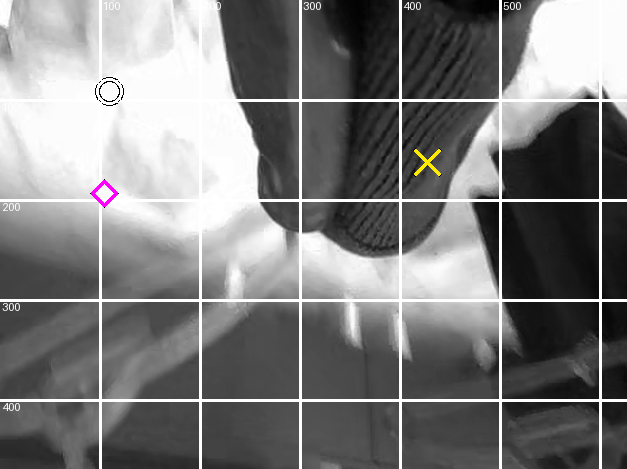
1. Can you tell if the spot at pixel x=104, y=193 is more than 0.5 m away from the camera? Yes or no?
yes
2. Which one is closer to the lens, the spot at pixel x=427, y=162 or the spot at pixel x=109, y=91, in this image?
the spot at pixel x=427, y=162
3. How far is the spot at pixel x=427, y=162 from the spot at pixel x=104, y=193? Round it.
1.26 m
